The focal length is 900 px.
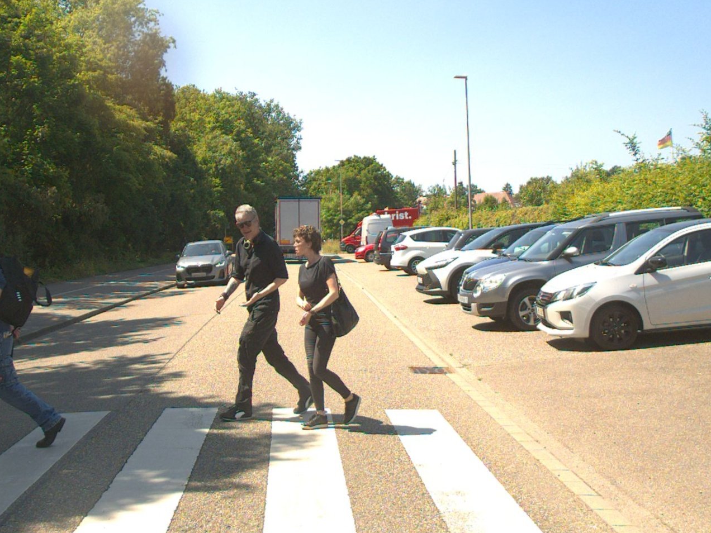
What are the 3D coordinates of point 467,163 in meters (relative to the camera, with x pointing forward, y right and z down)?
(42.94, 5.28, -4.65)

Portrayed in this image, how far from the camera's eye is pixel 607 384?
30.1 feet

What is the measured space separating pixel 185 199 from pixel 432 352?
5529 cm

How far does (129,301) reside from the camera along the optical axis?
2495cm

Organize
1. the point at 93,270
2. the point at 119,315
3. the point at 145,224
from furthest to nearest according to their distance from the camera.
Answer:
the point at 145,224 → the point at 93,270 → the point at 119,315

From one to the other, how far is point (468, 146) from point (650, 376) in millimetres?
34188

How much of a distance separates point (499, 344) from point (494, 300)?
1581mm

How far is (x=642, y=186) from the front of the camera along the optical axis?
2371cm

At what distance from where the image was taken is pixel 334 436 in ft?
23.6

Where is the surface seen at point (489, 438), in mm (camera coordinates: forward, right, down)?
(7185, 1052, 1289)

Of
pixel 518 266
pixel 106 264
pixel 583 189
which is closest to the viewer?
pixel 518 266

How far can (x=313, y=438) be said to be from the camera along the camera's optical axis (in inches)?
284

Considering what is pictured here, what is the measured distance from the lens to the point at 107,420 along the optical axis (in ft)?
25.4

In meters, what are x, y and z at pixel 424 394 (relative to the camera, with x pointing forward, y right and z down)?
(9.16, 0.69, 1.22)

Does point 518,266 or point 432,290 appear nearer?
point 518,266

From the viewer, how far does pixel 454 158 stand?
79.6 m

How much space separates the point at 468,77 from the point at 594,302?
32.6 metres

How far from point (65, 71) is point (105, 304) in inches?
703

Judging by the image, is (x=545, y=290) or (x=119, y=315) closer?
(x=545, y=290)

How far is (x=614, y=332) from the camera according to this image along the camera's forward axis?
11695 mm

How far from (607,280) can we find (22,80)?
29916 mm

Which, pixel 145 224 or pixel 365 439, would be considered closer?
pixel 365 439

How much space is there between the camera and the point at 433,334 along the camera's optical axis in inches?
576
